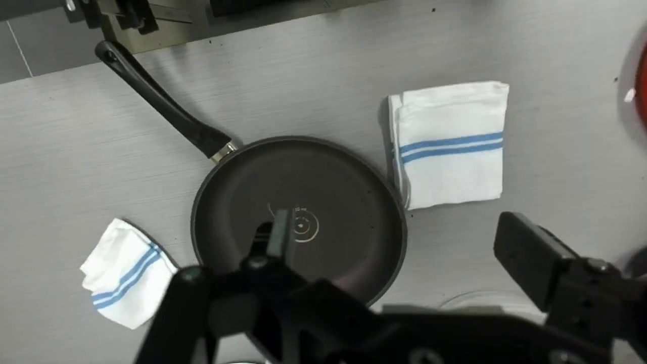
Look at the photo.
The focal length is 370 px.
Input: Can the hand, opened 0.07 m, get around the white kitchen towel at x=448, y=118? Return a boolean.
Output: false
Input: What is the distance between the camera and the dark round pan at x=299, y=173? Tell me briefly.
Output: Approximately 0.555 m.
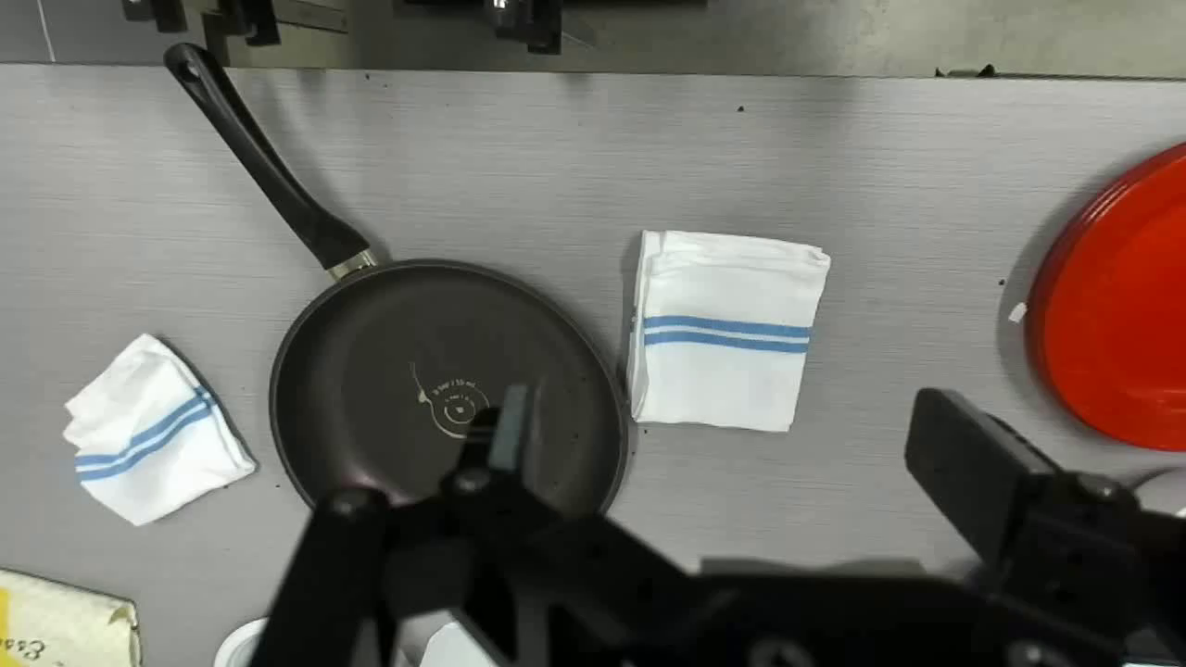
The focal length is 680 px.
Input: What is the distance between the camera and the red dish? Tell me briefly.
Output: Approximately 0.539 m.
